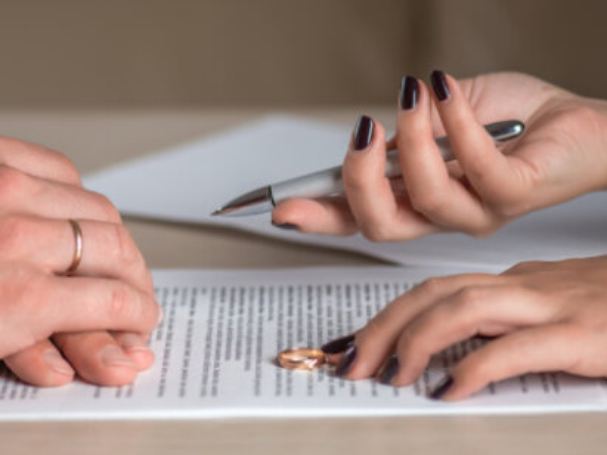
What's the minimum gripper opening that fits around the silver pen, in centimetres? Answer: 1.0
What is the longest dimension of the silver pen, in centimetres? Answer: 13.9
